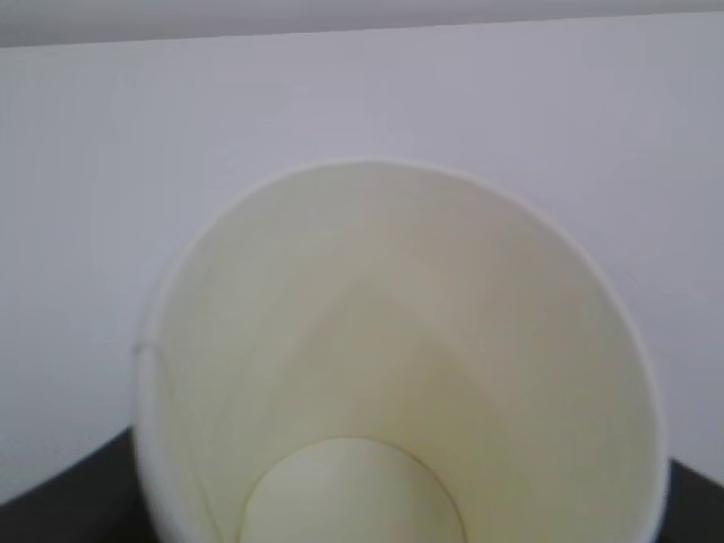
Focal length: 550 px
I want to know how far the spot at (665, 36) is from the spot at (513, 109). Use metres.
They're about 0.20 metres apart.
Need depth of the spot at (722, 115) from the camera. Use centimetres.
Roughly 33 centimetres.
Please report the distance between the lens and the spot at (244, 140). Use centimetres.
Depth: 26 centimetres.
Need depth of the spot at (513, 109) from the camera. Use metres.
The spot at (513, 109) sits about 0.31 metres away.
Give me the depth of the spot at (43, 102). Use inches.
About 10 inches.
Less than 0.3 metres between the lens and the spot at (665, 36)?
No
